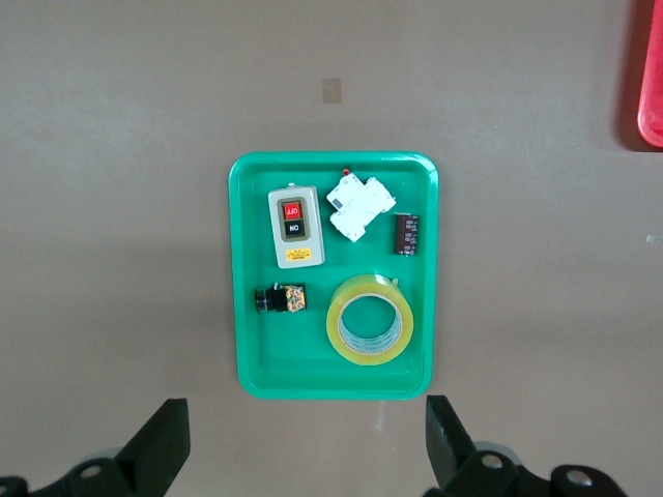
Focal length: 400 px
### State the distance between the gripper fingertips and the green tray near (x=243, y=312).
A. 4 centimetres
B. 8 centimetres
C. 18 centimetres
D. 38 centimetres
D.

